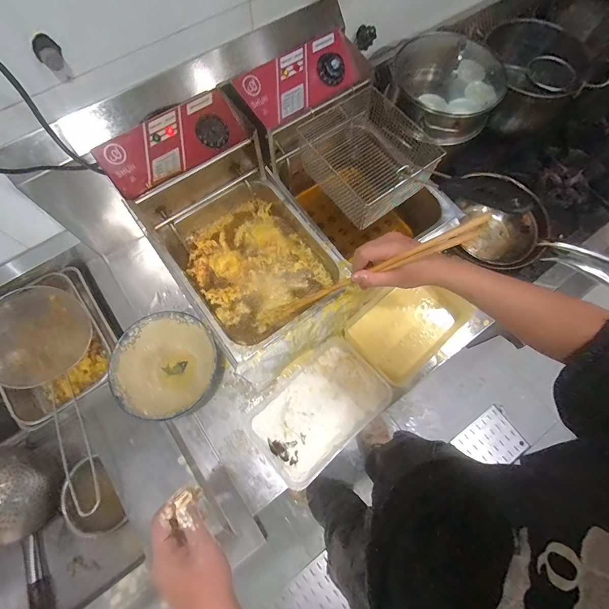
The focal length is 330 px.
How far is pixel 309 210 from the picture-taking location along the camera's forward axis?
0.78 meters

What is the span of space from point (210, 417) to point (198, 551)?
0.34m

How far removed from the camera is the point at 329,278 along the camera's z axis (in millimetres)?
662

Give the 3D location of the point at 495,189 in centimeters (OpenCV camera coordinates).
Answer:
(50.4, -30.2, 87.3)

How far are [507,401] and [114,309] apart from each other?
1713 mm

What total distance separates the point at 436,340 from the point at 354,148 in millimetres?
470

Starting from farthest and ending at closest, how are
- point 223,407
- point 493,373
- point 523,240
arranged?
point 493,373 > point 523,240 > point 223,407

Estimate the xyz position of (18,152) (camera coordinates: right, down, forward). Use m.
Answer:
(-0.477, -0.253, 0.553)

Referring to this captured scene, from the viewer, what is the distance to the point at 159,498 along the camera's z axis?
0.69 meters

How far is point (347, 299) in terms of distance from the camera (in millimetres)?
606

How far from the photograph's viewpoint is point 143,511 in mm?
675

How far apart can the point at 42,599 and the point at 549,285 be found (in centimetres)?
163.0

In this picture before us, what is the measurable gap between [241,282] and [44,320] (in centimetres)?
46.3

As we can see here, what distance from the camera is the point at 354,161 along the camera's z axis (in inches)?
30.65

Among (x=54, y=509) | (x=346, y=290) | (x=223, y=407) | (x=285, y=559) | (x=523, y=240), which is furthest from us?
(x=285, y=559)

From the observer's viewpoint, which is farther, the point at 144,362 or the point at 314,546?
the point at 314,546

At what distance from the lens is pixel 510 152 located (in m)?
0.97

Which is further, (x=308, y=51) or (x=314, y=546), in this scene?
(x=314, y=546)

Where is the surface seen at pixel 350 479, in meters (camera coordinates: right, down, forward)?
(0.210, 0.797, 1.513)

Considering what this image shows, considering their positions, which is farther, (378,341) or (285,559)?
(285,559)

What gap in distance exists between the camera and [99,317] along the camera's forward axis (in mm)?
751

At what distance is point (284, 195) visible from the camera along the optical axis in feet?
2.23

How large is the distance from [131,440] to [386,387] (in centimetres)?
54.6
